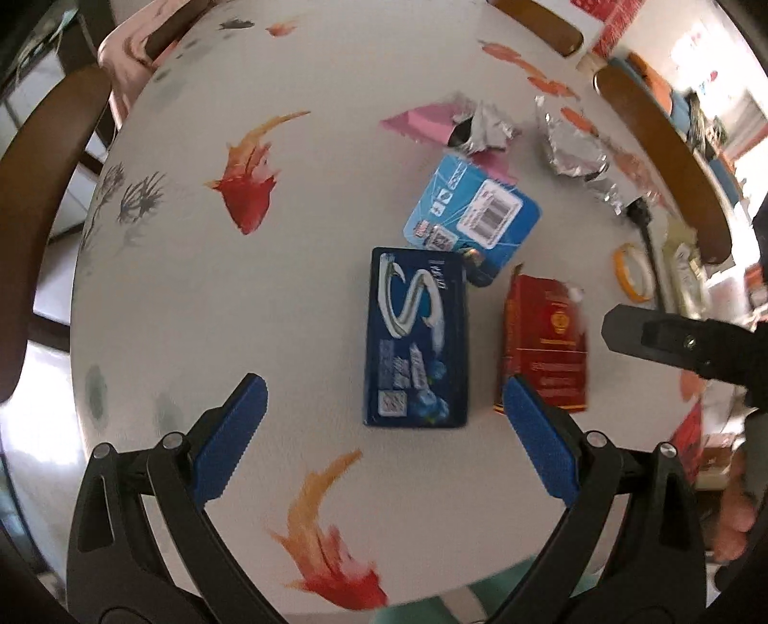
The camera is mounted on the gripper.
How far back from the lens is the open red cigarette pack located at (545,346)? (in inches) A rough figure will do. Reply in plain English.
From the viewpoint of this photo, the open red cigarette pack located at (545,346) is 5 in away.

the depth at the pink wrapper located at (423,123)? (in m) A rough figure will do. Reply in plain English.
From the lens, the pink wrapper located at (423,123) is about 0.14 m away.

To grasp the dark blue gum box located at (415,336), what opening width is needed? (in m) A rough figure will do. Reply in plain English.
From the image, the width of the dark blue gum box located at (415,336) is estimated at 0.05 m.

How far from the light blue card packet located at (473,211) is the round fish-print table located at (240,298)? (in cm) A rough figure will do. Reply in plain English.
From the round fish-print table located at (240,298) to the light blue card packet located at (473,211) it is 13 cm.

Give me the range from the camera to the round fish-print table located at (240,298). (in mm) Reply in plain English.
The camera sees the round fish-print table located at (240,298) at a depth of 147 mm.

